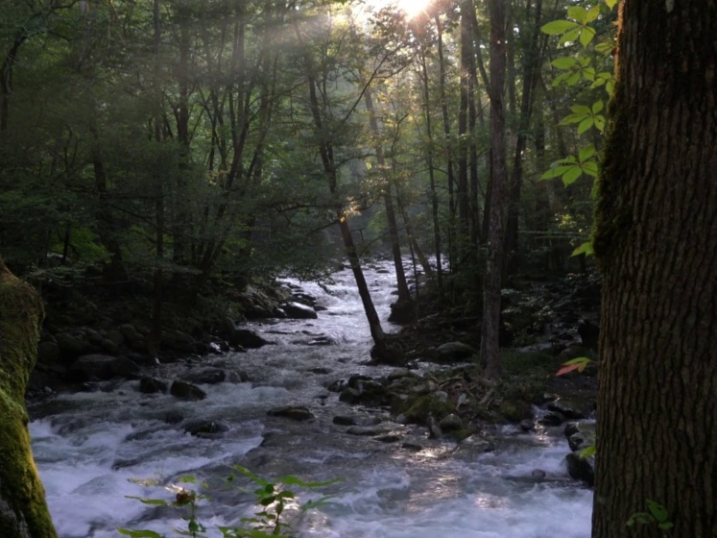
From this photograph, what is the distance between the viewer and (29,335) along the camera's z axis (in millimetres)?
3940

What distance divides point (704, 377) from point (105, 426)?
10472mm

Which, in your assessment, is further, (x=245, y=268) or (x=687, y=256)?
(x=245, y=268)

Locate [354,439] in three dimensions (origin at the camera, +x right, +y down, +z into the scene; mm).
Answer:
(-62, 2723, 10125)

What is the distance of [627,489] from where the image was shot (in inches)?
78.2

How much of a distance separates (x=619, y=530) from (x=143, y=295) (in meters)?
17.9

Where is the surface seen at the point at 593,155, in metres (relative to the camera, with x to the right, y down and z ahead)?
(0.87, -0.42, 2.40)

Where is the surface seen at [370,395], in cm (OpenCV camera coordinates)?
(25, 249, 1254)

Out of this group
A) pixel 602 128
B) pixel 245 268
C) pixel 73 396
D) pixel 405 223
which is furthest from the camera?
pixel 405 223

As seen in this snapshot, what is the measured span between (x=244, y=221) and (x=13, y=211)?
553cm

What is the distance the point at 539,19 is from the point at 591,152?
16.4 meters

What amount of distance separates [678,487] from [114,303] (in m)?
17.5

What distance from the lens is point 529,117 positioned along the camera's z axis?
1505cm

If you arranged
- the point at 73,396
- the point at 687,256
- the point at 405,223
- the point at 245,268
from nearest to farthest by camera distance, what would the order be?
the point at 687,256 < the point at 73,396 < the point at 245,268 < the point at 405,223

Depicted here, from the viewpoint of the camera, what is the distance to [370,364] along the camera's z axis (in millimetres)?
15818

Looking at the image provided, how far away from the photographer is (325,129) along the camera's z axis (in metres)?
16.5

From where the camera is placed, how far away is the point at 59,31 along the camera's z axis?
15160mm

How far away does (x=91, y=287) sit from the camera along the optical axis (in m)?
17.7

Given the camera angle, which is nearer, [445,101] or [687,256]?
[687,256]

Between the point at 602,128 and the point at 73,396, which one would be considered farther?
the point at 73,396

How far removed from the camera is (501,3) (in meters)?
11.0

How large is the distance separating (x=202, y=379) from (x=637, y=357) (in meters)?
12.9

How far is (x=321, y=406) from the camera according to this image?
1214cm
